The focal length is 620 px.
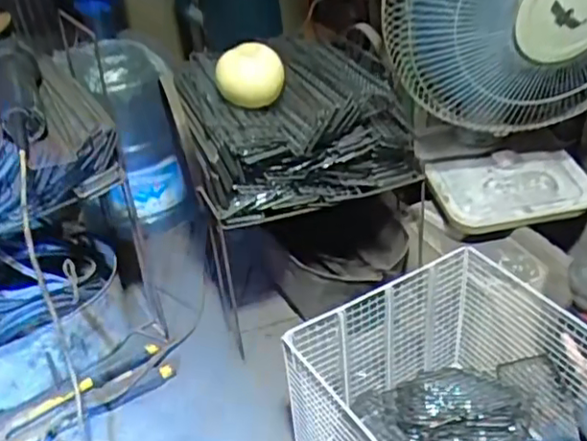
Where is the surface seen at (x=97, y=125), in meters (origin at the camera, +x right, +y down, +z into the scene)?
(-0.261, -0.127, 0.822)

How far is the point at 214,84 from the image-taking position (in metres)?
0.850

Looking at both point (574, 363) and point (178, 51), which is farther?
point (178, 51)

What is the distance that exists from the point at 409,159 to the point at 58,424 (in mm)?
656

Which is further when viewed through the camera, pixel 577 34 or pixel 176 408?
pixel 176 408

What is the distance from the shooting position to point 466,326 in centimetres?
94.9

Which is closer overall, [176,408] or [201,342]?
[176,408]

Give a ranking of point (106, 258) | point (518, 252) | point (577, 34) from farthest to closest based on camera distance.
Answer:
1. point (106, 258)
2. point (518, 252)
3. point (577, 34)

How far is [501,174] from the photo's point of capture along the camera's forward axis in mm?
957

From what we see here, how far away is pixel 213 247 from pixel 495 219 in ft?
1.397

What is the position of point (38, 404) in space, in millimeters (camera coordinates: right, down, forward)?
(-388, 280, 943)

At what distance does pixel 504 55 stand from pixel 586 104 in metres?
0.220

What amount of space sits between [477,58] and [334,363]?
0.435m

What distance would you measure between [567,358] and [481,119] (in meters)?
0.340

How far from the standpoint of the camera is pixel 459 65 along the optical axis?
793mm

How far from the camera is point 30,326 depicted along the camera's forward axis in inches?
35.48

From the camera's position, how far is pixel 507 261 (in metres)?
0.942

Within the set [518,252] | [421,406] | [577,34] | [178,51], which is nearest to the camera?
[577,34]

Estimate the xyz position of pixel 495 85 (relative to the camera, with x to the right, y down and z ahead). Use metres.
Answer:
(0.266, -0.178, 0.815)

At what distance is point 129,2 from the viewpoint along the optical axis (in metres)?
1.265

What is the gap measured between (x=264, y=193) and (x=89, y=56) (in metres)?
0.393

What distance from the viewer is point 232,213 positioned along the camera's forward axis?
832 millimetres

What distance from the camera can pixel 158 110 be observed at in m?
1.099
